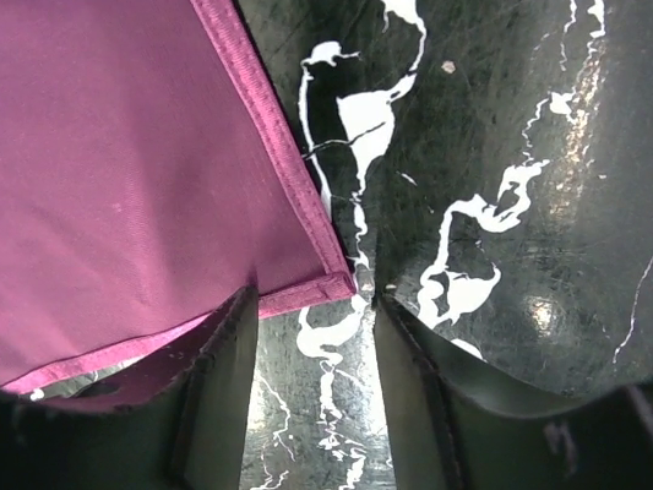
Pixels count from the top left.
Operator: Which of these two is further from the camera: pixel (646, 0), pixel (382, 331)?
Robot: Pixel (382, 331).
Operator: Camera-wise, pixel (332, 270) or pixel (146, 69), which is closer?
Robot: Pixel (146, 69).
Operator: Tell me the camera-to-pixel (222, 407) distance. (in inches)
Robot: Around 3.9 inches.
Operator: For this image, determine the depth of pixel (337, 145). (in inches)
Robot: Around 4.8 inches.
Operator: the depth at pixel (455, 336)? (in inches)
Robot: Around 6.2 inches.
